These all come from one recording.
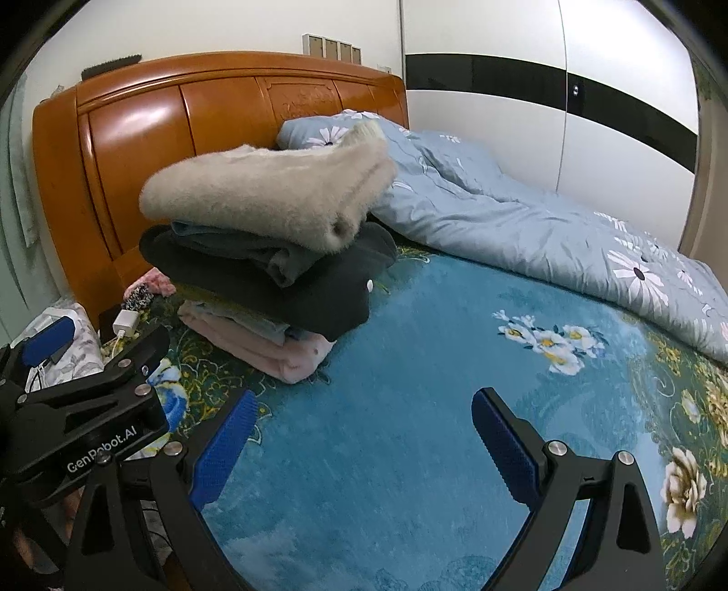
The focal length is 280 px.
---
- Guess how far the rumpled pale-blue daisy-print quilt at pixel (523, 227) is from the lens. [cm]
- 62.3 centimetres
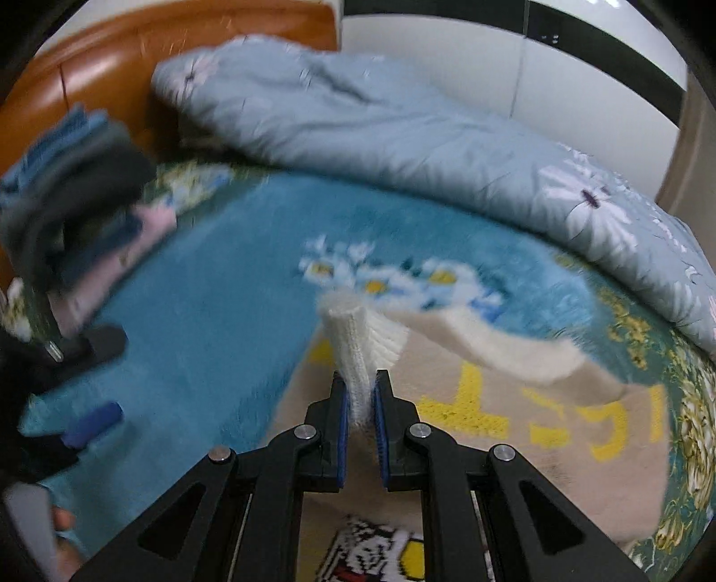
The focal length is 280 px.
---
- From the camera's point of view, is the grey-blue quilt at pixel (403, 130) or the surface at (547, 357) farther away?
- the grey-blue quilt at pixel (403, 130)
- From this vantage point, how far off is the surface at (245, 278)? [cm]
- 29.3 centimetres
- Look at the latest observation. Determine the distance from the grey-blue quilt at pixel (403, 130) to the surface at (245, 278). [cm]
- 42.8 centimetres
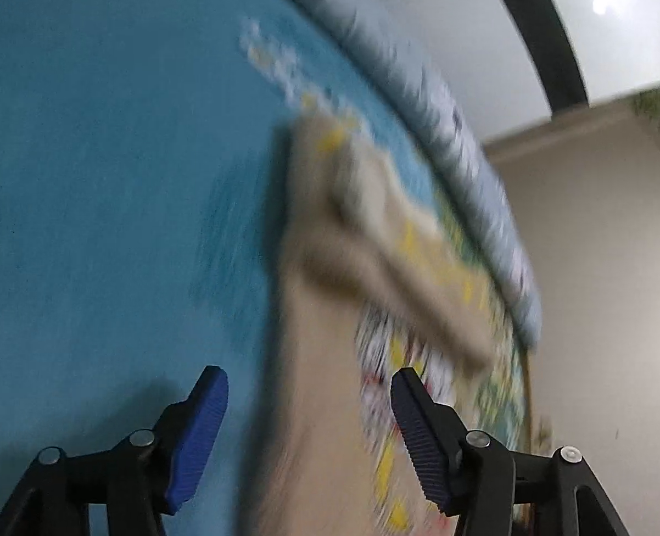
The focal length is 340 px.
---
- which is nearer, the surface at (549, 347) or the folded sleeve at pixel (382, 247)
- the folded sleeve at pixel (382, 247)
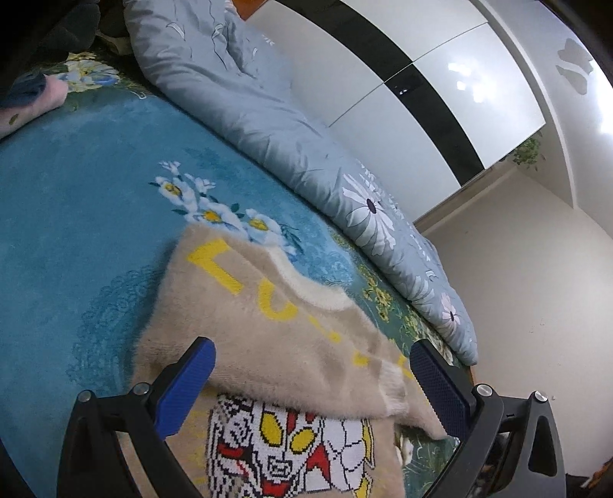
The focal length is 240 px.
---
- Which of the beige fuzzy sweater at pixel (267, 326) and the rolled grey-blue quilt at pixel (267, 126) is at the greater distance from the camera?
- the rolled grey-blue quilt
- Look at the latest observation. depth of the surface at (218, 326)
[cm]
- 15.6 centimetres
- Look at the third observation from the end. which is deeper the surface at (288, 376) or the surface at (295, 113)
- the surface at (295, 113)
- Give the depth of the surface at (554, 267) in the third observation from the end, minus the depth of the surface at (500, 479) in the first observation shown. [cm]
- 7.3 centimetres
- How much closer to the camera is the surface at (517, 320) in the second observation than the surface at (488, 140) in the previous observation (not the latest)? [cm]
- 153.1 centimetres
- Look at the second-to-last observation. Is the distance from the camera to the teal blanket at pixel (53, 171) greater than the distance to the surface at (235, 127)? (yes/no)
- no
